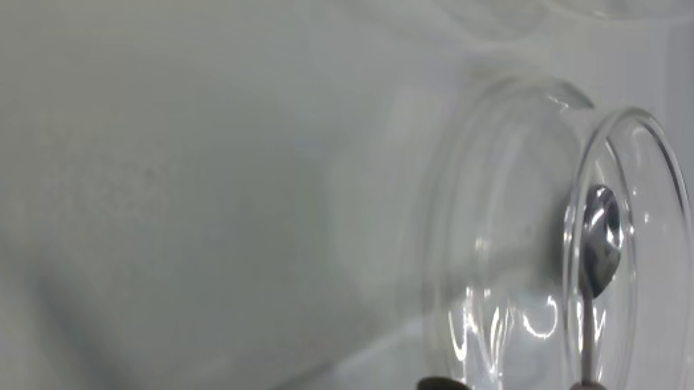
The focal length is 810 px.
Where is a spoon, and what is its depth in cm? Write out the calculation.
Pixel: (603, 236)
Endpoints: (588, 382), (607, 187)
Size in pixels = √((607 - 588)² + (382 - 187)²) = 196 px
Physical size ≈ 5.3 cm
Depth = focal length × physical size / size in pixels = 810 × 5.3 / 196 = 21.9 cm
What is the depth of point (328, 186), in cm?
13.2
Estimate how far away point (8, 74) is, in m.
0.089
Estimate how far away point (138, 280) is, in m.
0.103
